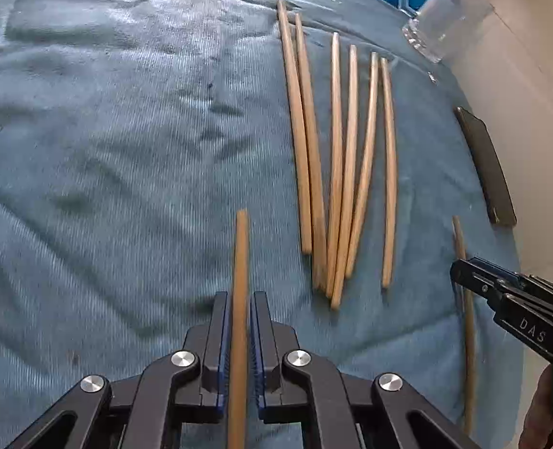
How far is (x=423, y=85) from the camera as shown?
0.299 m

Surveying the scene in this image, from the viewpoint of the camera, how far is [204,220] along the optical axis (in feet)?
0.442

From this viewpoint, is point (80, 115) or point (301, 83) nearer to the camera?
point (80, 115)

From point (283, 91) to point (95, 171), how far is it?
0.428ft

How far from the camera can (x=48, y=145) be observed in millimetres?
109

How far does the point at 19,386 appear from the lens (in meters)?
0.073

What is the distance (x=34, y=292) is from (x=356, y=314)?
161 mm

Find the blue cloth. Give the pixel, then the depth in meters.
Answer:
(100, 120), 0.125 meters

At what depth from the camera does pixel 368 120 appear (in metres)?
0.211

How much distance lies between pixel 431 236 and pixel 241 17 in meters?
0.232

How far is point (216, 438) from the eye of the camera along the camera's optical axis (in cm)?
10.4

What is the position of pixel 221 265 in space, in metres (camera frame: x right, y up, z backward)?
(-0.025, -0.019, -0.132)

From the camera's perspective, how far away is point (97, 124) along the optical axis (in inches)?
4.87

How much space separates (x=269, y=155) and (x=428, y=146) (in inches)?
6.98

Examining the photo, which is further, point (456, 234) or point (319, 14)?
point (319, 14)

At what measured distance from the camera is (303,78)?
196 mm

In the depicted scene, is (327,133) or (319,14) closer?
(327,133)

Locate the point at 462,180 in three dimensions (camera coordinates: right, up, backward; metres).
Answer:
(0.199, 0.045, -0.266)
